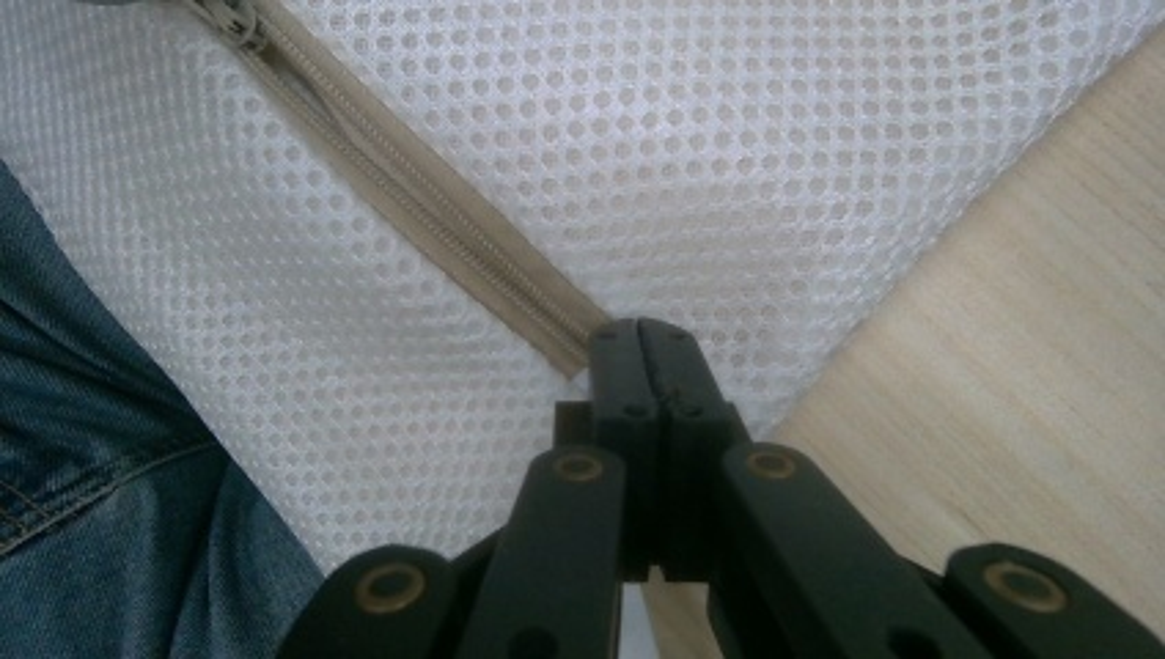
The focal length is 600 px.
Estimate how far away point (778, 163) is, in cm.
9.4
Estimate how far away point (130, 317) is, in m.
0.127
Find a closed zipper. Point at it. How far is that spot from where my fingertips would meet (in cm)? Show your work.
Where the fingertips would meet: pixel (628, 375), depth ≈ 11.2 cm
Closed zipper: pixel (399, 171), depth ≈ 11.0 cm
Ahead = object depth − fingertip depth = 11.0 − 11.2 = -0.2 cm
Right of the fingertips ≈ -4.2 cm
Down from the fingertips ≈ -3.8 cm
Distance = √(ahead² + right² + down²) = √((-0.2)² + (-4.2)² + (-3.8)²) = 5.7 cm
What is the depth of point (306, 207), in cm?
10.4
